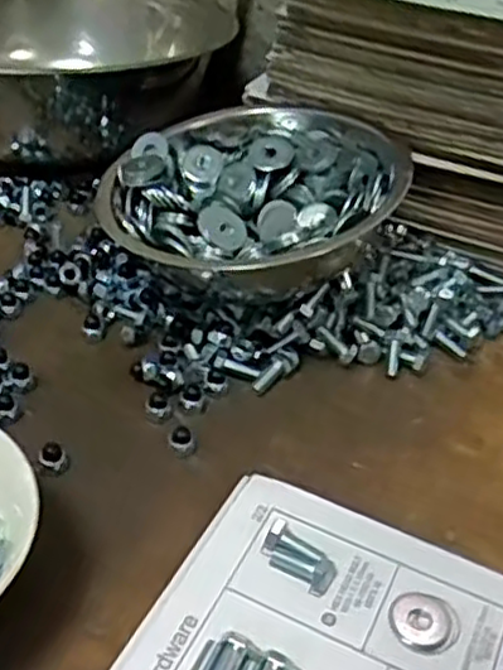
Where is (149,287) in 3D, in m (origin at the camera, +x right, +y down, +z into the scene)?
(-0.074, -0.034, 0.592)

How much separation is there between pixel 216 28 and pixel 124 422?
18.18 inches

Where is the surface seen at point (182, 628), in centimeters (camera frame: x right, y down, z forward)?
(-3.4, 14.2, 39.1)

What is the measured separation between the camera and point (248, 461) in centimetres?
50.6

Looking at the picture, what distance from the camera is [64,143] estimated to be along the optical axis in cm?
73.0

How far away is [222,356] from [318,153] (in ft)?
0.529

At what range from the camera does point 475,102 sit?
24.31 inches

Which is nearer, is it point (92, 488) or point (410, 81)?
point (92, 488)

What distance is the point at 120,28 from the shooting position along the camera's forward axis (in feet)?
2.749

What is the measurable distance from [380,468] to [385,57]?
30.9 cm

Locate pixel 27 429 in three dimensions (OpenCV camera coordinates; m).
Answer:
(-0.140, 0.059, 0.506)

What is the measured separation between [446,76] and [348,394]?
9.62 inches

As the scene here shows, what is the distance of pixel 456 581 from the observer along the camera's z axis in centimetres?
42.4

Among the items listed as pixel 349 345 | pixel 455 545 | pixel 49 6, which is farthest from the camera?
pixel 49 6

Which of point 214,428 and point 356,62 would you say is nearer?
point 214,428

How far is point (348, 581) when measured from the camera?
41.6 centimetres

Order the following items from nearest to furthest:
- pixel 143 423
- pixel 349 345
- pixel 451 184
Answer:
pixel 143 423
pixel 349 345
pixel 451 184

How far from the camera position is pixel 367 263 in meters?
0.599

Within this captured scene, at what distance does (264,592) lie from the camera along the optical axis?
1.350ft

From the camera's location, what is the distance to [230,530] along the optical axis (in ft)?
1.449

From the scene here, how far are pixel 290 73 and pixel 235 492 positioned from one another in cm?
34.7

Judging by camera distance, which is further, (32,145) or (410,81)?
(32,145)

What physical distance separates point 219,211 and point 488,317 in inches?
8.50
